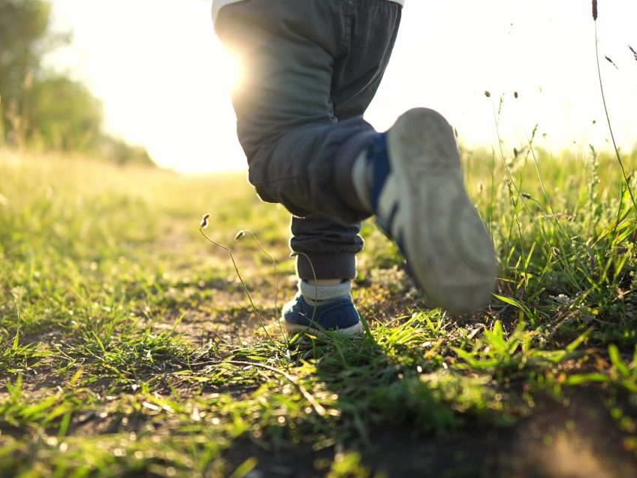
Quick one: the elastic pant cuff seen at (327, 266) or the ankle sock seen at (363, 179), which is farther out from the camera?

elastic pant cuff

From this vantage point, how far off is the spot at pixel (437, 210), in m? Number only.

0.491

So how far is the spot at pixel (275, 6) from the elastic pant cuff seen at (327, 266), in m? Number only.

0.271

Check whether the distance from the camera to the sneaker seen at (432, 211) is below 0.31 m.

no

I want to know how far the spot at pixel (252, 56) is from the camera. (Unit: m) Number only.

0.622

